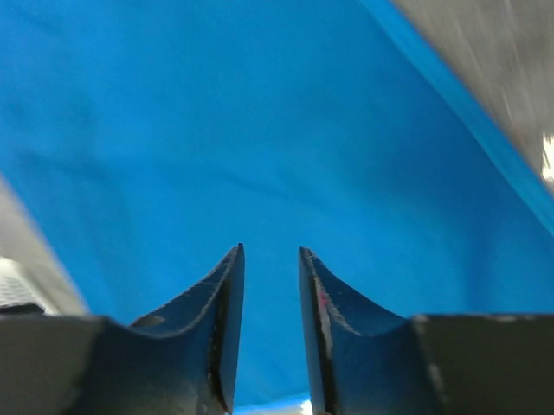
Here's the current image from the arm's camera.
How much distance separates the camera from the surface at (98,225)? No need to be exact. Say it as you would aloud. thirty-five centimetres
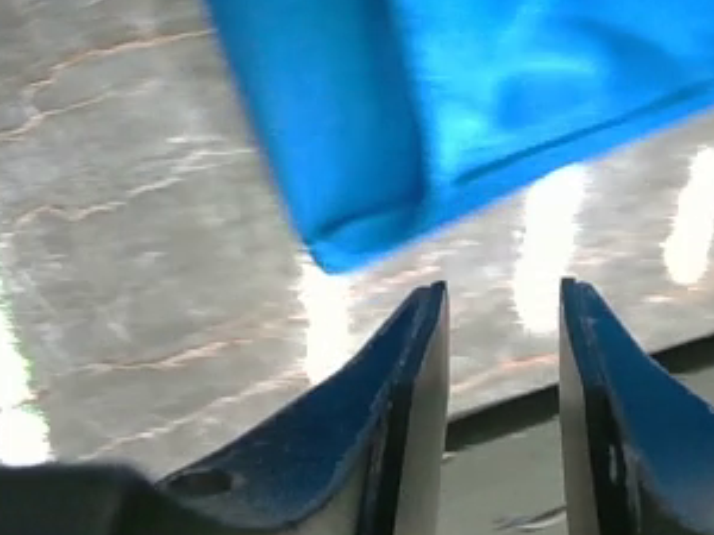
How much distance separates the camera from the surface at (429,234)? No need to be exact. Say it as you would aloud. twenty-five centimetres
